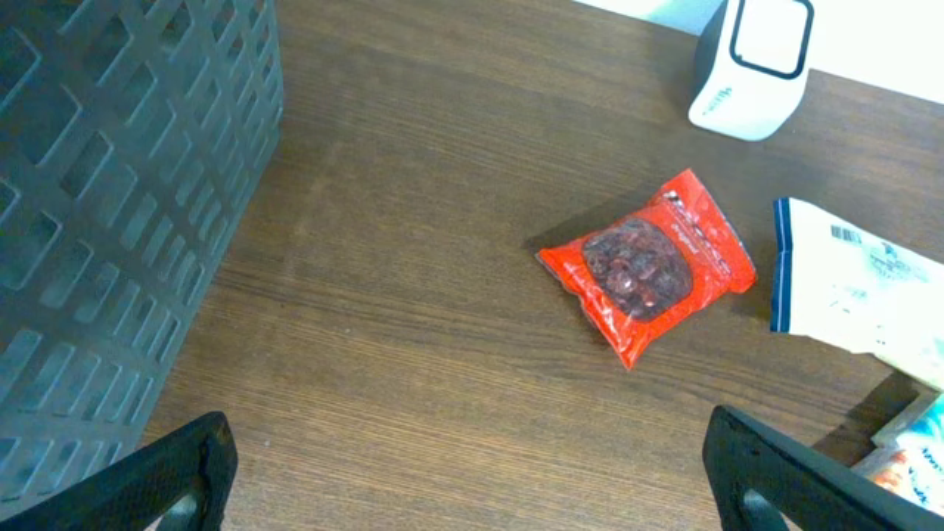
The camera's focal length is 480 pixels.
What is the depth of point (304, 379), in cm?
34.3
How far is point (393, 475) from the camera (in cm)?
32.7
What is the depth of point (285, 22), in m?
0.470
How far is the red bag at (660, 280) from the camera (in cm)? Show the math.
Actual span ≈ 9.4 cm
Endpoints: (619, 219), (685, 318)
Span in pixels = √((685 − 619)² + (318 − 219)²) = 119 px
Depth = focal length × actual span ÷ span in pixels = 480 × 9.4 ÷ 119 = 37.9 cm
